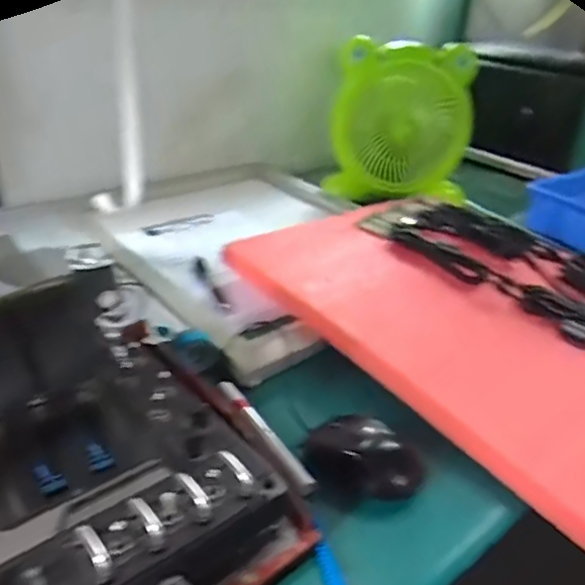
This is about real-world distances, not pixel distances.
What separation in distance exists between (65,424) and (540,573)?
4.101 feet

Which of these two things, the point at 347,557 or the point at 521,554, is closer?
the point at 347,557

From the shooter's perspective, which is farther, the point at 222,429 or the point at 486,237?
the point at 486,237

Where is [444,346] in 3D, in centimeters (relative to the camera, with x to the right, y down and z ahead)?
(20.2, 7.2, 75.3)

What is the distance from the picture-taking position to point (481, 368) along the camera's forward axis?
726mm

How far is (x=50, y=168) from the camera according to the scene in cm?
84.4

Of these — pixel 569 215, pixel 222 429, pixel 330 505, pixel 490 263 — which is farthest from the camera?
pixel 569 215

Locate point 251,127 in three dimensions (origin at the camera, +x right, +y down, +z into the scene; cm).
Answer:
(-7.9, -31.5, 108.5)

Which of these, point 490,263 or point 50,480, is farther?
point 490,263

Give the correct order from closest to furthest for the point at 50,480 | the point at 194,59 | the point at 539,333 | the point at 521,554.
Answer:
the point at 50,480 → the point at 539,333 → the point at 194,59 → the point at 521,554

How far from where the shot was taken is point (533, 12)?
1463 millimetres

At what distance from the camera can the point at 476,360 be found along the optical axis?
72.5 cm

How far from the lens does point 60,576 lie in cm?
30.7

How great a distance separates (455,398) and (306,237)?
0.303 metres

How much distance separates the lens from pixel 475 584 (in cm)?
132.4

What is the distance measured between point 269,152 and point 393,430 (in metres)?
0.723

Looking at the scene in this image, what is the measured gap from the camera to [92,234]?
2.496ft

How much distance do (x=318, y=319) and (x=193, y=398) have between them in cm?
20.5

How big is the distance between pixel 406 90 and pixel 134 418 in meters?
0.735

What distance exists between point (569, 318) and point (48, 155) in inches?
29.00

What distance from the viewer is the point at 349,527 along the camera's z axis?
458 millimetres

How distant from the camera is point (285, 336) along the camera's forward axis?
1.855 ft

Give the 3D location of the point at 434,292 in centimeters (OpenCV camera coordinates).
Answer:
(17.8, -0.1, 71.1)
